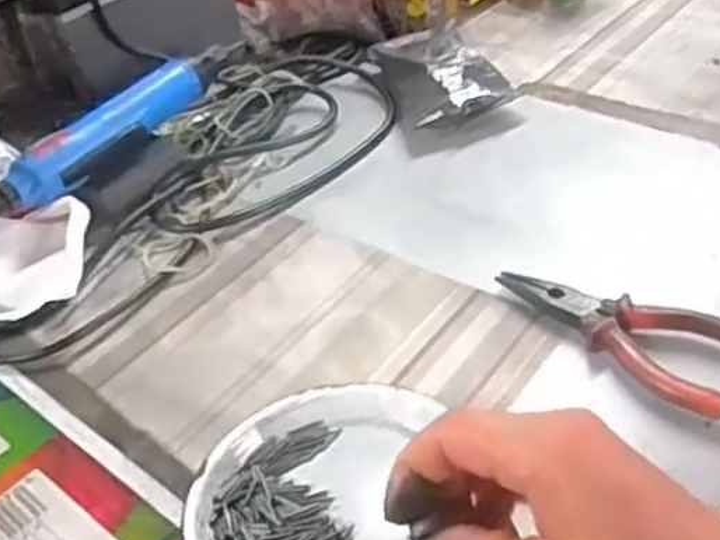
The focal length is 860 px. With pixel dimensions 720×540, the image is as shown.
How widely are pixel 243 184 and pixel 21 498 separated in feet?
0.887

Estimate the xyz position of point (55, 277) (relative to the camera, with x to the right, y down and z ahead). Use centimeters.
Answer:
(-18.5, 0.4, 53.8)

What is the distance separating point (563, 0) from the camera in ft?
2.697

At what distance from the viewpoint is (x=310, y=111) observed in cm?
68.7

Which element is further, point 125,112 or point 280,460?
point 125,112

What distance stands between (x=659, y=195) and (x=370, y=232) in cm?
19.2

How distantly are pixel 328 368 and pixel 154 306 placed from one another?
0.127 meters

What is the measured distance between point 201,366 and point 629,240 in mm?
268

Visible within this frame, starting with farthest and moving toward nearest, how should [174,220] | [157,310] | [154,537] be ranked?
[174,220]
[157,310]
[154,537]

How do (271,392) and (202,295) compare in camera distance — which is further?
(202,295)

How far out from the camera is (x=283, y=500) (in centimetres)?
39.4

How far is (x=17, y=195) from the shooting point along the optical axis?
1.807 feet

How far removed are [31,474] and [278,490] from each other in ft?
0.414

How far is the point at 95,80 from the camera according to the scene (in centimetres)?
67.0

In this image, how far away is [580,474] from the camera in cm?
26.8

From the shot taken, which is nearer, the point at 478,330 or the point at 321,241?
the point at 478,330

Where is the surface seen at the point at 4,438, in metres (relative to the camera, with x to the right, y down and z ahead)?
(-0.181, 0.086, 0.455)

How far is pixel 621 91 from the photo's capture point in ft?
2.183

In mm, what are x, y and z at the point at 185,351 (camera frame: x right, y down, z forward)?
(-97, 46, 491)

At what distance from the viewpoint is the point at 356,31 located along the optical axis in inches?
30.01

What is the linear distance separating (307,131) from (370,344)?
253mm

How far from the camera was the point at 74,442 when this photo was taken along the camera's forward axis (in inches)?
17.47

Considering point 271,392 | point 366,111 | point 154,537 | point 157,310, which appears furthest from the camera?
point 366,111
